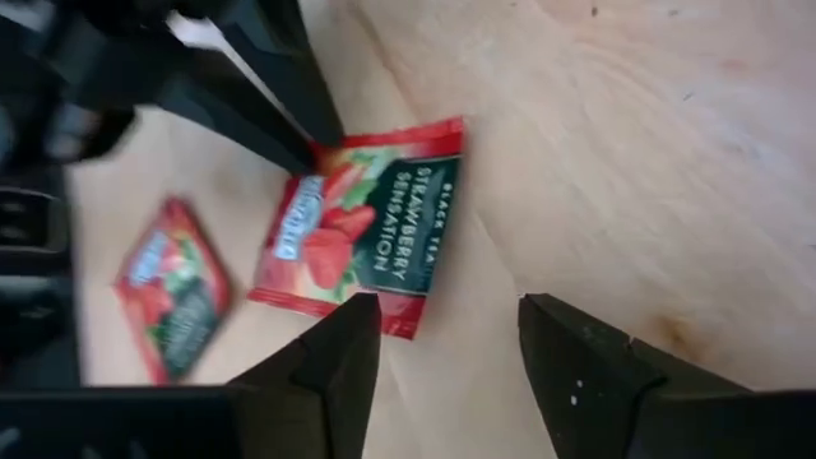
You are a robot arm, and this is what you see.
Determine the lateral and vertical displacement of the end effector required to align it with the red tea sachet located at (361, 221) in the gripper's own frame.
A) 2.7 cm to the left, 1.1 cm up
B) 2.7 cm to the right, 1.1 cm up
A

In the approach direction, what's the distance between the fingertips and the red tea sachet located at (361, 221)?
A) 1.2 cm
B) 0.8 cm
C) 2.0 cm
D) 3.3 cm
D

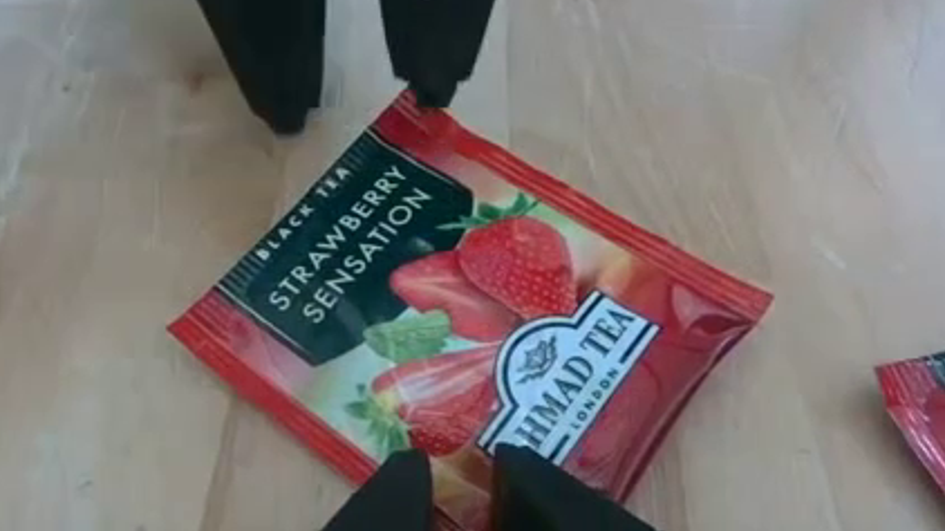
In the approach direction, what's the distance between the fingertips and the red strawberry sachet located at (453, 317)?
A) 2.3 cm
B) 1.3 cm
B

